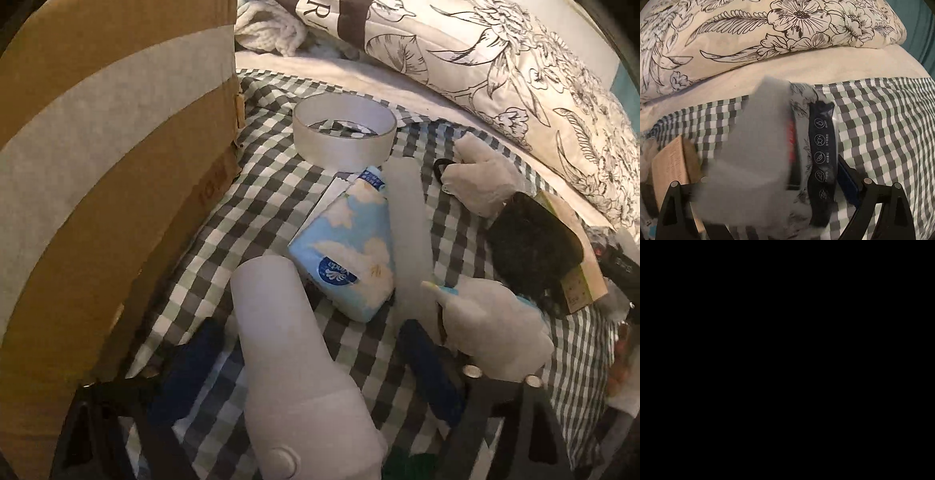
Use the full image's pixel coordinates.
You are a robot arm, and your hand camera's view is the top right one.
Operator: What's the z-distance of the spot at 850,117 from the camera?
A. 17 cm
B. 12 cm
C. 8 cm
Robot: B.
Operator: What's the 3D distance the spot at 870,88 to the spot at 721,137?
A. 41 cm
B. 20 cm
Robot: B.
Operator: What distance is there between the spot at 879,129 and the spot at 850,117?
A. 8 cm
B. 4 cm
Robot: B.
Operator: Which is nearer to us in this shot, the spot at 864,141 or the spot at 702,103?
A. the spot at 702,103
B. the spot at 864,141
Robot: B.
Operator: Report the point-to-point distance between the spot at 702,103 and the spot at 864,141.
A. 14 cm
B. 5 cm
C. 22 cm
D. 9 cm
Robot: C.
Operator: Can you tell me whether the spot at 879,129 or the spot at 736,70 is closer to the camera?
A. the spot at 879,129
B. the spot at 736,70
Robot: A.
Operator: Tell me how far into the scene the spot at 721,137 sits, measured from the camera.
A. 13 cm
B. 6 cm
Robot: A.
